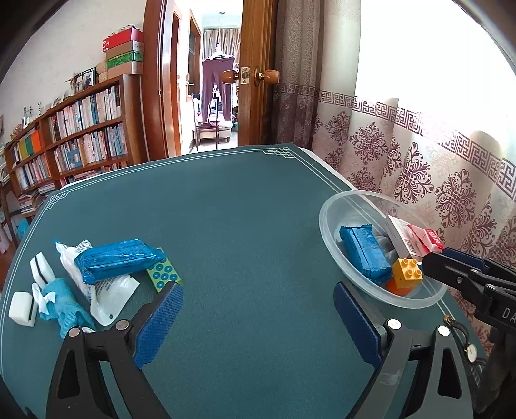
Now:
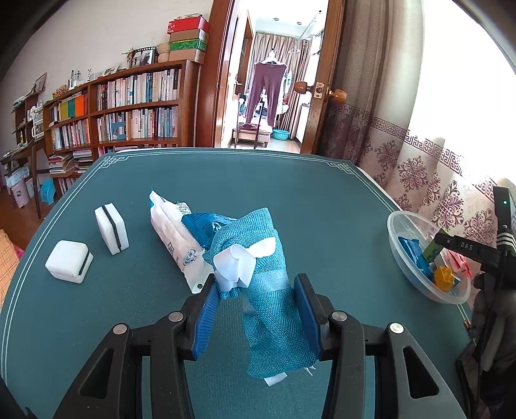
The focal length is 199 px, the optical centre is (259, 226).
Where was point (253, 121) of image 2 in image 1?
[211, 119]
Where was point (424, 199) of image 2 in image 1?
[385, 169]
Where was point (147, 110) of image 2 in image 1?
[96, 133]
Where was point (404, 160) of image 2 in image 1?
[355, 130]
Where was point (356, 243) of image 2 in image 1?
[279, 246]
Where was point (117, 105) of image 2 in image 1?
[68, 133]
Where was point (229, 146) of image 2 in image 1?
[191, 147]
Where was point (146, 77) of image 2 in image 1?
[90, 100]
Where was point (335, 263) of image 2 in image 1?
[243, 278]
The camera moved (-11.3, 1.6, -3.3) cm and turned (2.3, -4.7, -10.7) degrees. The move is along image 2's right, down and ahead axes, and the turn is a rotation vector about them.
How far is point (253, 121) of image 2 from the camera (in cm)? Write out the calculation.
Same point in image 1: (211, 119)
Lens distortion: too large to triangulate
Depth ≈ 275.5 cm
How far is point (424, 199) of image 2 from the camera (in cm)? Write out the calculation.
Same point in image 1: (385, 169)
Lens distortion: too large to triangulate
Depth ≈ 46.2 cm
